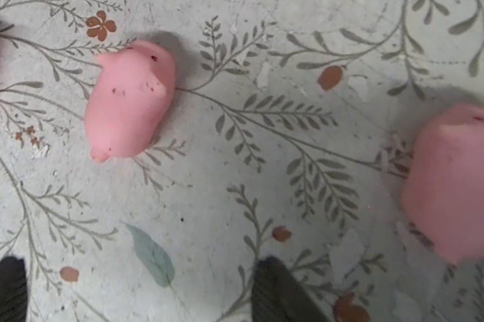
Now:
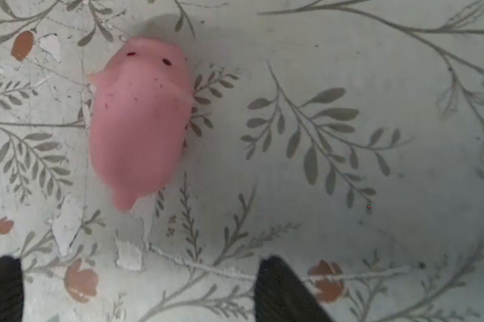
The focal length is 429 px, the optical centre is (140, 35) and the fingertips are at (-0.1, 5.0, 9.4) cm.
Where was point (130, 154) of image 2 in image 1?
[468, 211]
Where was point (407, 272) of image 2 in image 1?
out of view
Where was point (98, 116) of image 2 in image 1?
[437, 165]
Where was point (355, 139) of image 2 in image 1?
out of view
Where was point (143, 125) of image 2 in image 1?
out of view
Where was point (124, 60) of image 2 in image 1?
[471, 122]
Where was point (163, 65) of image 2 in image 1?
out of view
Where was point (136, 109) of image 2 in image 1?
out of view
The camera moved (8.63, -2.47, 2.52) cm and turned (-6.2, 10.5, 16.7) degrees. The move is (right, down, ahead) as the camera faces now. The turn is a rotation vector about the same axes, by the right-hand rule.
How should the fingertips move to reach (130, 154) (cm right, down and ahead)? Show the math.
In image 1: (468, 211)
Lens distortion: small
Corrected for the turn = (468, 211) rotated by (6.2, -10.5, -16.7) degrees = (376, 67)
Shift in x = 376 − 130 = 246 px
Pixels from centre = 376 − 140 = 236 px
Depth = (focal length × move right − pixels from centre × move ahead) / shift = (429 × 8.63 − 236 × 2.52) / 246 = (3702.27 − 594.72) / 246 = 3107.55 / 246 = 12.6 cm
Right of the camera ≈ -0.3 cm
Down from the camera ≈ 3.3 cm
From the fingertips = (right, down, depth) − fingertips = (-0.3, 3.3, 12.6) − (-0.1, 5.0, 9.4) = (-0.2, -1.7, 3.2) cm
Would the fingertips close on that exact spot? no
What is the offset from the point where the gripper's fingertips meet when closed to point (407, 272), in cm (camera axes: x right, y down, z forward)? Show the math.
In image 1: out of view, so can't triangulate
Estimated depth ≈ 13.6 cm
Right of the camera ≈ 8.5 cm
Down from the camera ≈ 7.1 cm
From the fingertips = (right, down, depth) − fingertips = (8.5, 7.1, 13.6) − (-0.1, 5.0, 9.4) = (8.6, 2.1, 4.2) cm
Would the fingertips close on that exact spot? no
